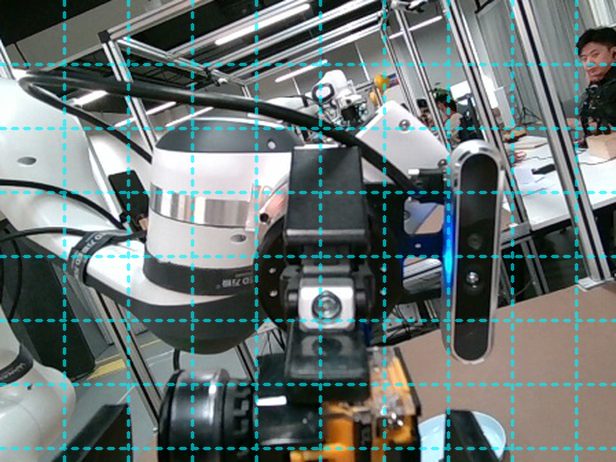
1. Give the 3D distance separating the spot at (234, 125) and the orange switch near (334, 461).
8.2 inches
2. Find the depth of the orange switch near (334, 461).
7.6 inches
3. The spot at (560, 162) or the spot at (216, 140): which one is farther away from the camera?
The spot at (560, 162)
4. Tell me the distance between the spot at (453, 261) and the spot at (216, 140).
6.2 inches
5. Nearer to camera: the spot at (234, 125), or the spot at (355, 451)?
The spot at (355, 451)
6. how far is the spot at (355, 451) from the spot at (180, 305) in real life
7.9 inches
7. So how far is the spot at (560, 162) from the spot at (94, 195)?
40.8 inches
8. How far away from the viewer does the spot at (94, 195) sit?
19.5 inches
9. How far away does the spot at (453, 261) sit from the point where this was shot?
11.7 inches
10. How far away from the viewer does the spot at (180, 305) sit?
14.3 inches
